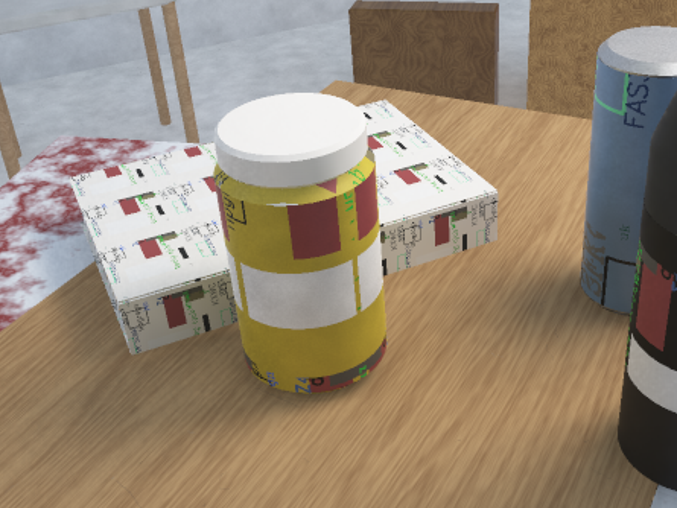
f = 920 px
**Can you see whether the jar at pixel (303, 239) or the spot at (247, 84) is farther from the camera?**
the spot at (247, 84)

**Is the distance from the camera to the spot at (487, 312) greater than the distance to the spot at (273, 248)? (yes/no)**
yes

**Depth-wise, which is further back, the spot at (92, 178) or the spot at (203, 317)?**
the spot at (92, 178)

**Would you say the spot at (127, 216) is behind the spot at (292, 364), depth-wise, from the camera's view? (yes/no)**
yes

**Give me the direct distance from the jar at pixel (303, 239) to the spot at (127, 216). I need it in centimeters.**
17.3 cm

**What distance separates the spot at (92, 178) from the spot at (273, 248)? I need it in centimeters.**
21.8 cm

